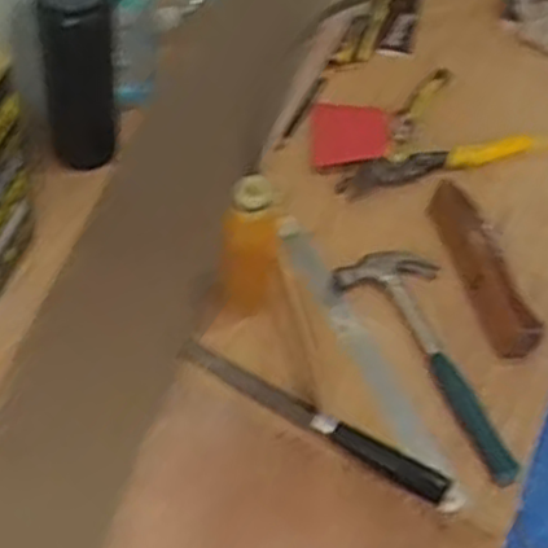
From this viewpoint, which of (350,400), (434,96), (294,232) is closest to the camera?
(350,400)

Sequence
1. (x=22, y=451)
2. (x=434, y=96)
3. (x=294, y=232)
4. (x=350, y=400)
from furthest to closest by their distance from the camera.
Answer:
(x=434, y=96)
(x=294, y=232)
(x=350, y=400)
(x=22, y=451)

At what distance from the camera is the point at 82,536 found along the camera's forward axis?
73.9 cm

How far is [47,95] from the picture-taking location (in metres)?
0.926

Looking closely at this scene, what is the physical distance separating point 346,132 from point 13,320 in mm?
412

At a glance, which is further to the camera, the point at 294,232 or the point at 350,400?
the point at 294,232

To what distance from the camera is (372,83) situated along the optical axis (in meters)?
1.134

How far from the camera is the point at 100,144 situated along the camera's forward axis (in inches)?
38.66

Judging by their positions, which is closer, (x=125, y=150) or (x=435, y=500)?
(x=435, y=500)

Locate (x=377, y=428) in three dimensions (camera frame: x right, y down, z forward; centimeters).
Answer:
(9.2, 13.8, 84.8)

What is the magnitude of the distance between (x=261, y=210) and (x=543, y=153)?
42.4 centimetres

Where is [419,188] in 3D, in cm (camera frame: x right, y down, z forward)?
(15.2, -9.0, 97.9)

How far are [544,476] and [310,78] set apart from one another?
0.747 metres

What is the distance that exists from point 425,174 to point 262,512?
41.2 cm

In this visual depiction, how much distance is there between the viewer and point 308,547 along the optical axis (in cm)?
76.8

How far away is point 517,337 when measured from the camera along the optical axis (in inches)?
33.65

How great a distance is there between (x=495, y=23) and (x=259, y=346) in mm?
556

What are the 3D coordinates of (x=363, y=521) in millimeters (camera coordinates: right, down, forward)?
(73, 203, 778)

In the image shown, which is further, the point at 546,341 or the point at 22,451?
the point at 546,341

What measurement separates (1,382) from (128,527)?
0.567ft

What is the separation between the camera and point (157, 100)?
104.4 centimetres

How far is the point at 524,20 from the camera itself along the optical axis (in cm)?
113.9

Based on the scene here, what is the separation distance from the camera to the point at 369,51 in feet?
3.658
